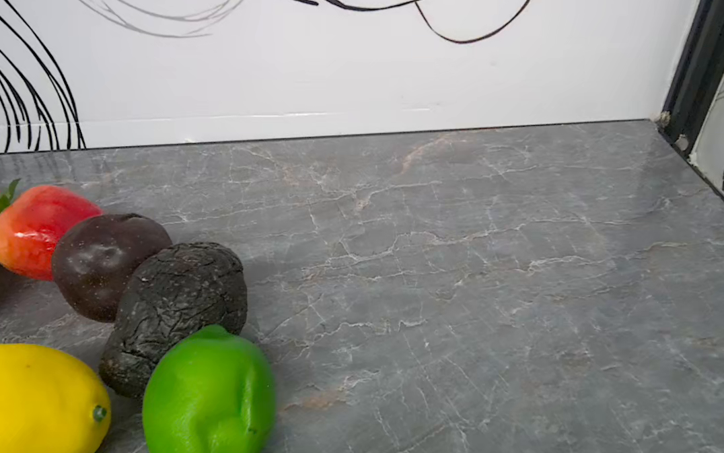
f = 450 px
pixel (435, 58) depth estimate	44 cm
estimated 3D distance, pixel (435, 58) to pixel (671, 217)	25 cm
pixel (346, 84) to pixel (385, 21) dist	7 cm
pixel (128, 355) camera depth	22 cm
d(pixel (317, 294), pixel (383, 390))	8 cm
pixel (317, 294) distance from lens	29 cm
